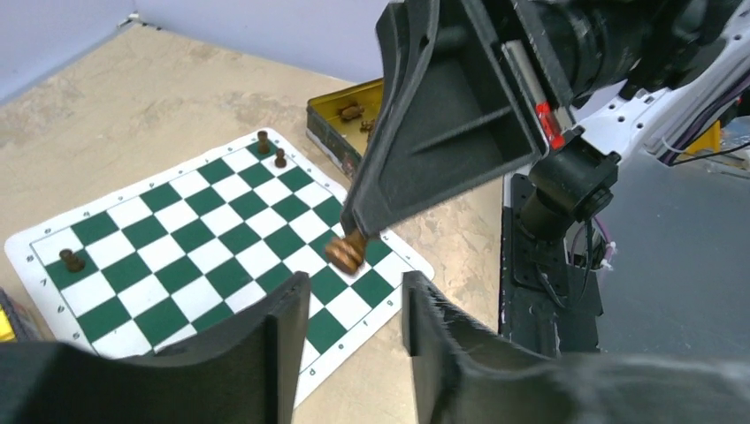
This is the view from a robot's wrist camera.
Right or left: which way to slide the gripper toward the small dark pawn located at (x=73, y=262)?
Left, as far as I can tell.

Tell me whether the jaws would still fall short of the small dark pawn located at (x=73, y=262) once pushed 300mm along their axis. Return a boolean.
false

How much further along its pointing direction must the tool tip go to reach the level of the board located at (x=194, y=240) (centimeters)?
Around 18.8cm to go.

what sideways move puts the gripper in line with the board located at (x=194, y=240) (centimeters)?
My estimate is 20.4cm left.

